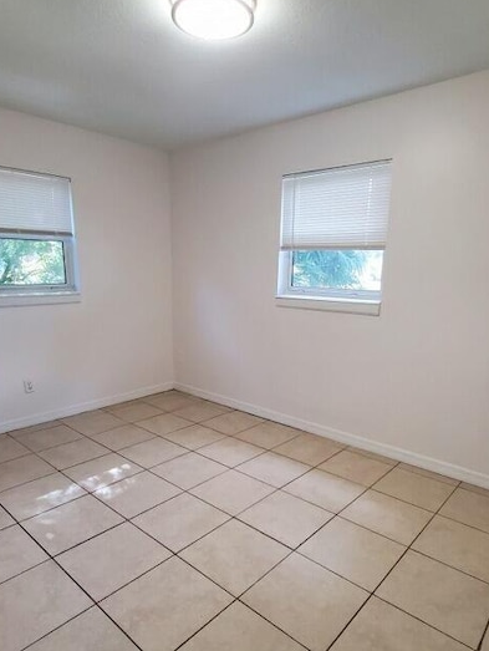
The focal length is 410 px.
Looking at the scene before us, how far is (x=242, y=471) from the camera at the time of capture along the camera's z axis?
2.63 metres

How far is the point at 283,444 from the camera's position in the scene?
3.06 meters

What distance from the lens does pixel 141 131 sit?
355 cm

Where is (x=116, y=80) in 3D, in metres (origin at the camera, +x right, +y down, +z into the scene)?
(-0.75, -1.41, 2.60)

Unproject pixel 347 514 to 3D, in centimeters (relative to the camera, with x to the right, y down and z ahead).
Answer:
(57, 105, 216)

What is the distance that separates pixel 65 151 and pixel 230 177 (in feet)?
4.32

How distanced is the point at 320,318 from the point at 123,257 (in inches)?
75.7

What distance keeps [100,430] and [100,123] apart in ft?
7.89

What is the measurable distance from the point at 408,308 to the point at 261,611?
198 centimetres

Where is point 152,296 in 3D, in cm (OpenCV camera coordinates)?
(-91, -24, 417)

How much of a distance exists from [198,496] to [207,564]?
1.90 feet

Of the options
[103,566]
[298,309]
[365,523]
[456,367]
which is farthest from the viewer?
[298,309]

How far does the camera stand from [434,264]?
8.43 feet

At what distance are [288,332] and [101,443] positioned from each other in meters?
1.68

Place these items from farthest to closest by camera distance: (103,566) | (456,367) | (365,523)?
(456,367) > (365,523) > (103,566)

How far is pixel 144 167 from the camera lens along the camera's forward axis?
3.98m

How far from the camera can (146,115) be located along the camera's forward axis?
316 cm

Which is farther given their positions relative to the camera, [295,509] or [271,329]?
[271,329]

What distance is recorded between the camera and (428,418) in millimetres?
2644

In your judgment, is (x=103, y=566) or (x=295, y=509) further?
(x=295, y=509)

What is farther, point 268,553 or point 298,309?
point 298,309

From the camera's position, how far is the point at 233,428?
11.1 feet

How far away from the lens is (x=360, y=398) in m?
2.97
